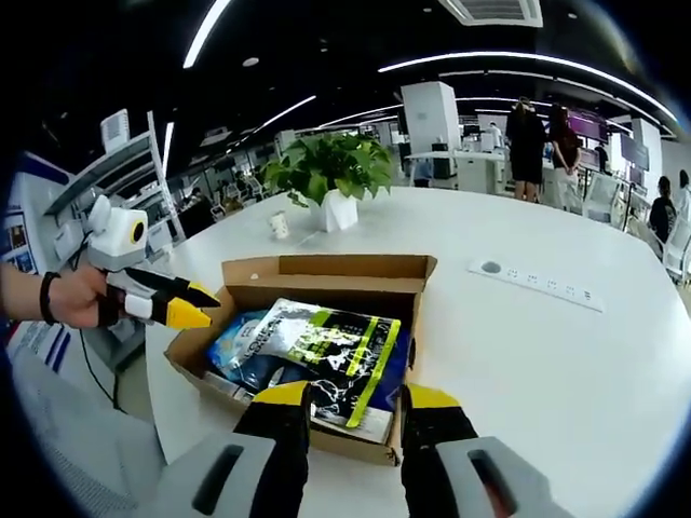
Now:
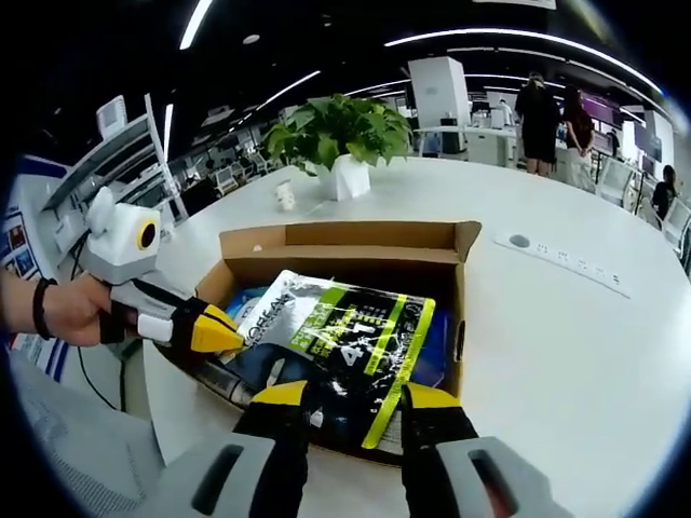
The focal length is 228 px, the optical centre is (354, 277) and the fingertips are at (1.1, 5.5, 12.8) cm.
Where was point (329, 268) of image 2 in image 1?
[316, 296]
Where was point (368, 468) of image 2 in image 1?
[359, 469]
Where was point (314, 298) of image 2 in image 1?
[305, 320]
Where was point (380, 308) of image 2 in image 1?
[357, 327]
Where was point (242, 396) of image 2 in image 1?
[242, 400]
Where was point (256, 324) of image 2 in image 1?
[255, 339]
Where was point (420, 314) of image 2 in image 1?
[388, 331]
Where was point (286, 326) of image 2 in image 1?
[282, 341]
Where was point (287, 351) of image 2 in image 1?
[285, 360]
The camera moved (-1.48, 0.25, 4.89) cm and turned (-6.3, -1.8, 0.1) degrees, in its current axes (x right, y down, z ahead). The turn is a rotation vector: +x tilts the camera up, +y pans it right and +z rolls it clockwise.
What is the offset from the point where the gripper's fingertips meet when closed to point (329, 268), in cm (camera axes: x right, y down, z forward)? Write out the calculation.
Match in image 1: (316, 296)
Lens distortion: small
Without the rotation = (316, 296) rotated by (6.3, 1.8, -0.1) degrees = (323, 271)
Parallax in x = 323 - 329 = -6 px, too small to triangulate
Depth by eye ~ 22.0 cm
Right of the camera = (x - centre x) * depth / focal length = (329 - 354) * 22.0 / 228 = -2.4 cm
Down from the camera = (y - centre y) * depth / focal length = (268 - 277) * 22.0 / 228 = -0.9 cm
Offset = (right, down, depth) - fingertips = (-2.4, -0.9, 22.0) - (1.1, 5.5, 12.8) = (-3.5, -6.4, 9.2) cm
Would closing now pinch that exact spot? no
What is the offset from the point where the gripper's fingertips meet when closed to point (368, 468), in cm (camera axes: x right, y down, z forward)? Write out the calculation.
Match in image 1: (359, 469)
Lens distortion: too large to triangulate
Depth by eye ~ 13.4 cm
Right of the camera ~ 1.2 cm
Down from the camera ~ 15.3 cm
Offset = (right, down, depth) - fingertips = (1.2, 15.3, 13.4) - (1.1, 5.5, 12.8) = (0.1, 9.8, 0.6) cm
Would closing now pinch that exact spot? no
